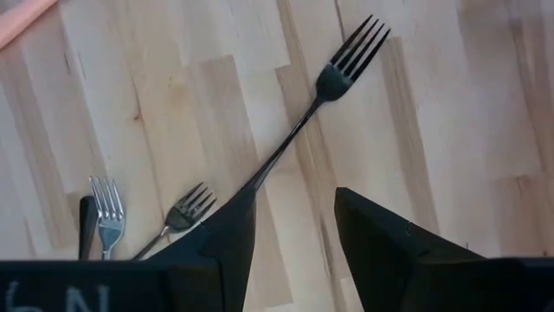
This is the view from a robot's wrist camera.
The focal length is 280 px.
Prompt: For the fingers to point straight at the silver fork at pixel (106, 206), how much horizontal and vertical travel is needed? [cm] Roughly is fine.
Response: left 16 cm; down 7 cm

Prompt: For the fingers to point straight at the black fork at pixel (347, 60), how much horizontal and vertical travel is needed? [cm] Roughly is fine.
Response: right 4 cm; up 5 cm

Prompt: For the fingers to point straight at the small fork at pixel (192, 205), how much horizontal and vertical travel is needed? [cm] Roughly is fine.
Response: left 8 cm; down 7 cm

Prompt: How far away from the viewer does the small fork at pixel (192, 205) sit? [cm] Roughly is fine.
Response: 24 cm

Prompt: please estimate depth for the black fork at pixel (347, 60)
[cm] Roughly is fine.
Response: 22 cm

